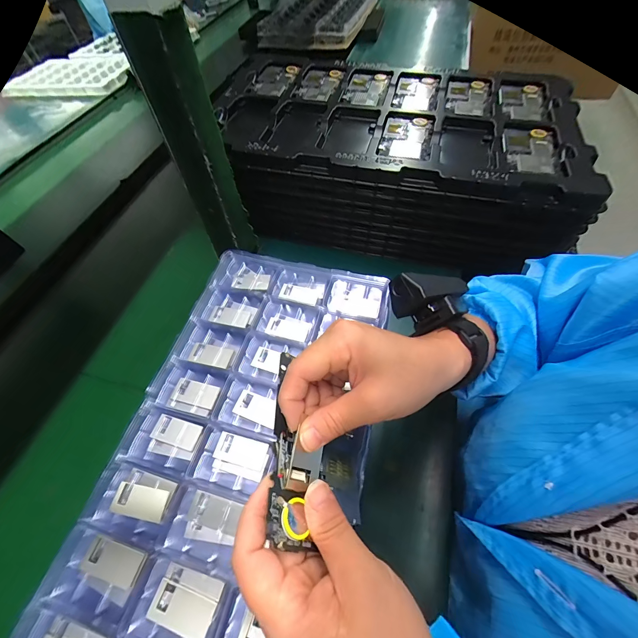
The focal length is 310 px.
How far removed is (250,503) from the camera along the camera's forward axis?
0.554ft

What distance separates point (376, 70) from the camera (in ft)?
1.89

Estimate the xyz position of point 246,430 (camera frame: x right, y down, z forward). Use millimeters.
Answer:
(-64, 99, 271)

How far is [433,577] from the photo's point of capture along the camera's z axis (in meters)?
0.29

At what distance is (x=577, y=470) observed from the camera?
0.18 m

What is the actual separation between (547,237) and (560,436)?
12.42 inches

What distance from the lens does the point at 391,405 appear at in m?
0.18

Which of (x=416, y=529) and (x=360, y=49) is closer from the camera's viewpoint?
(x=416, y=529)

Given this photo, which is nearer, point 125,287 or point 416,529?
point 416,529

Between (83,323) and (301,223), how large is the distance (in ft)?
2.18

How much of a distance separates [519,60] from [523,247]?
4.223 ft

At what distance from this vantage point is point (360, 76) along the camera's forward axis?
1.825 ft

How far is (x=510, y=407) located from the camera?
0.23m

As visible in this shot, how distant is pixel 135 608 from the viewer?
211mm

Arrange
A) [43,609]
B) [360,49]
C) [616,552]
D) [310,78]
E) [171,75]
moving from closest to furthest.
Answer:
[616,552] < [43,609] < [171,75] < [310,78] < [360,49]

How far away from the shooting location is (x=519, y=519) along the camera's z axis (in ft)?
0.65

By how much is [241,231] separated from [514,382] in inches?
14.50

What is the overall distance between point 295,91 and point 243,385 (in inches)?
20.52

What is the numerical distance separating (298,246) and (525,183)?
0.33 m

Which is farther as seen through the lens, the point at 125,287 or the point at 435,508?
the point at 125,287

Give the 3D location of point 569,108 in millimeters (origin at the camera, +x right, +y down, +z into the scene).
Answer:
(390, -329, 480)

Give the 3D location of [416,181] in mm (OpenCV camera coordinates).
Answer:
(128, -179, 401)

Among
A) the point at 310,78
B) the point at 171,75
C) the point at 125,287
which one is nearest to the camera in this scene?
the point at 171,75
